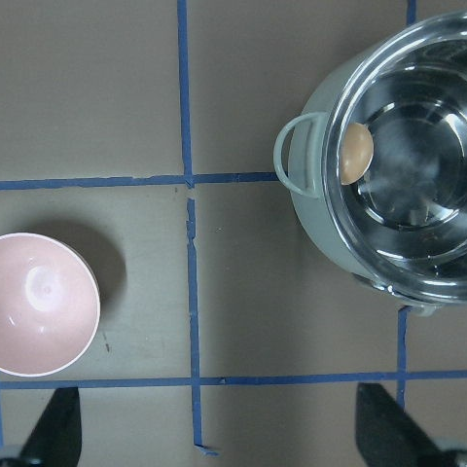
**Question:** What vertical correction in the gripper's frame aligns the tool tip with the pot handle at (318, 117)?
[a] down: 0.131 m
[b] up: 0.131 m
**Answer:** b

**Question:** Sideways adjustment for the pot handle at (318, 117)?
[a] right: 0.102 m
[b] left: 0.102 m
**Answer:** a

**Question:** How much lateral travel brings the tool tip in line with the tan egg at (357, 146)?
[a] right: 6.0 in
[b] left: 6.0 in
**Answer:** a

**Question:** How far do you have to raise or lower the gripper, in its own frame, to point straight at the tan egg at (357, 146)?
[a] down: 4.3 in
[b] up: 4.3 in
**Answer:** b

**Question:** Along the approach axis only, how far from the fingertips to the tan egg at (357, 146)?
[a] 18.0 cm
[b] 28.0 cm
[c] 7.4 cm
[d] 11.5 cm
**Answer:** b

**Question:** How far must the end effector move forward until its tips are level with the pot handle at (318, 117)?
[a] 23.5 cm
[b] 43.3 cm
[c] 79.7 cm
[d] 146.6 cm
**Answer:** a

